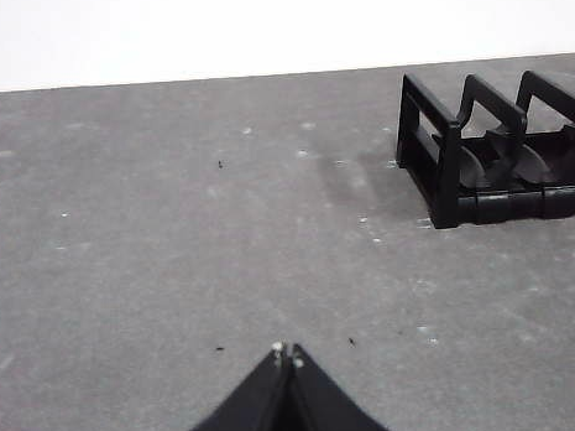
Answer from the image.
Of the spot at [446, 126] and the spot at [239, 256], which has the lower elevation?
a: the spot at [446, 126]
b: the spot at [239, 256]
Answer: b
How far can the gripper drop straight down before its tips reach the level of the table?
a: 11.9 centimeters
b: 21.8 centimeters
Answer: a
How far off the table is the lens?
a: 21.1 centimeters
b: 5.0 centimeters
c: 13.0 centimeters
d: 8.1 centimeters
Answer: a
